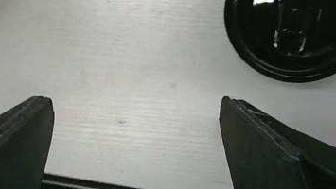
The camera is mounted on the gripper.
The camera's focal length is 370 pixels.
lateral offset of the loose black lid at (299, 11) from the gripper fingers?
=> 11.7 cm to the right.
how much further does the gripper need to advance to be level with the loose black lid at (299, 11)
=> 10.4 cm along the approach axis.
